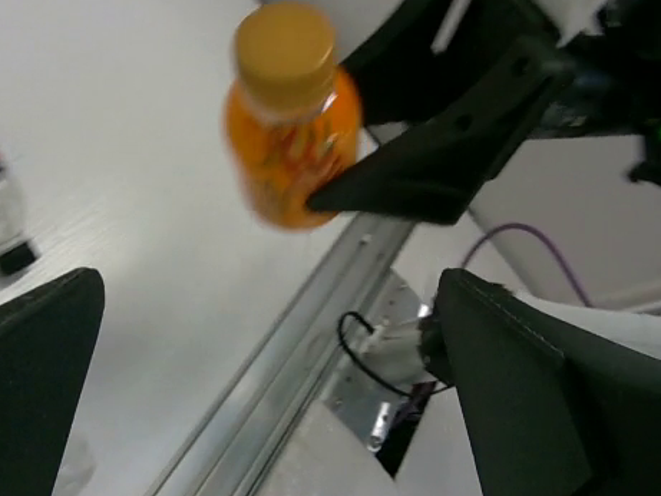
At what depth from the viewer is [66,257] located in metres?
0.45

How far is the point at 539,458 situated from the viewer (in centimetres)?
9.4

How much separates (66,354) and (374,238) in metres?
0.59

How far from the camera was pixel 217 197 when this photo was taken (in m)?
0.57

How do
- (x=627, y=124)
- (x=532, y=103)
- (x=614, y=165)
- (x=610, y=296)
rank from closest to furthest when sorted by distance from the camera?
(x=532, y=103)
(x=627, y=124)
(x=614, y=165)
(x=610, y=296)

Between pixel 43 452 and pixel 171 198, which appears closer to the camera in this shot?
pixel 43 452

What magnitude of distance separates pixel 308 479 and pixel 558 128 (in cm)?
39.4

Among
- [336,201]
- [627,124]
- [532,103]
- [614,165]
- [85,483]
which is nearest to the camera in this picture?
[532,103]

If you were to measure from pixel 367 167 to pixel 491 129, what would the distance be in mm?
56

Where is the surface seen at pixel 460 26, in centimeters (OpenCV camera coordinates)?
(6.4, -10.9, 27.5)

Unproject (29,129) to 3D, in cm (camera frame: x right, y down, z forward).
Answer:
(-26.3, -10.3, 46.5)

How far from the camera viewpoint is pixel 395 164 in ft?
0.84

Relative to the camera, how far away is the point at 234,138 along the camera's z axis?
252 mm

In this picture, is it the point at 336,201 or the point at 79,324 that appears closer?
the point at 79,324

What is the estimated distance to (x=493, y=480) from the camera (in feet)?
0.38

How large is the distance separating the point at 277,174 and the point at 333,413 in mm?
375

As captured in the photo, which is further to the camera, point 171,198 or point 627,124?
point 171,198

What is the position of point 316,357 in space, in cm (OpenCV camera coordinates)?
(-1.6, 11.2, 58.5)

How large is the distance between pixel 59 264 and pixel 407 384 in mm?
377

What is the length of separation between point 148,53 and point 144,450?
0.39m

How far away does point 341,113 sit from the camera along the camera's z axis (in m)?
0.25

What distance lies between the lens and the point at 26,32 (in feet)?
1.61

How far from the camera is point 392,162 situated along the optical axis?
257mm
